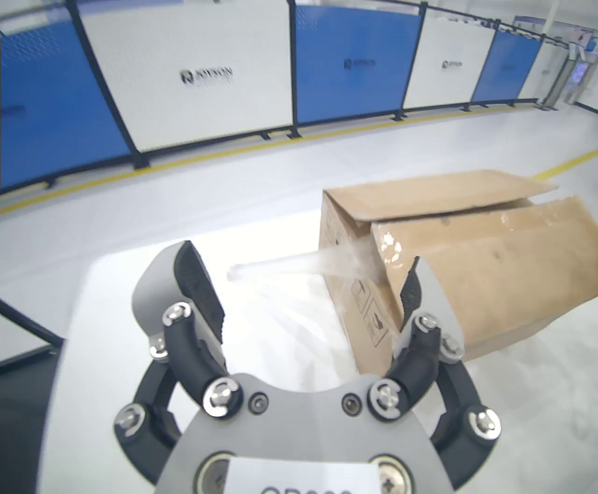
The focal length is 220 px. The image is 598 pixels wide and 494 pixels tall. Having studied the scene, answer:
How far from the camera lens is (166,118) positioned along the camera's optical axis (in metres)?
1.79

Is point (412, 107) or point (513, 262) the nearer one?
point (513, 262)

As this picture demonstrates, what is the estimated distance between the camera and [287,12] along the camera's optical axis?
5.427ft

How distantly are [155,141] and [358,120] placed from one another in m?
2.23

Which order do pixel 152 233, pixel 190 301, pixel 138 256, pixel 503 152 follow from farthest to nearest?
1. pixel 503 152
2. pixel 152 233
3. pixel 138 256
4. pixel 190 301

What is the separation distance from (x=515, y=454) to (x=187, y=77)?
2443 millimetres

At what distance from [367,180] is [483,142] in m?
1.76

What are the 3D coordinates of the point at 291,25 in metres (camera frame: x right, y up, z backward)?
(-0.119, 1.807, -1.727)

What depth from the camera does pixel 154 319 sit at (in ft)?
0.26

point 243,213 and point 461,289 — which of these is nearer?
point 461,289

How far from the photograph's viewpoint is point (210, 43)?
62.77 inches

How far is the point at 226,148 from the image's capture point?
215.7 cm

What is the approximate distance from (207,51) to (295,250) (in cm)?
203.2

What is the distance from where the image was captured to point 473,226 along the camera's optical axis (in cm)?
23.3

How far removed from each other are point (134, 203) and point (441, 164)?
258.3 cm

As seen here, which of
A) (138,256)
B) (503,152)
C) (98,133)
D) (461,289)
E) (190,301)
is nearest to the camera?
(190,301)

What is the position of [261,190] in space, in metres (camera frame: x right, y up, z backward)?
(-0.335, 0.432, -1.696)

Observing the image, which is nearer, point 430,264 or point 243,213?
point 430,264

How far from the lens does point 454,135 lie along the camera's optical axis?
8.309ft

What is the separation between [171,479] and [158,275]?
6.1 cm

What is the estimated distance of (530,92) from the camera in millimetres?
3371

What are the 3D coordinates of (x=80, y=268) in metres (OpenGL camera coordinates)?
(-1.245, -0.118, -1.163)

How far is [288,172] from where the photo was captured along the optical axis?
1.89 m
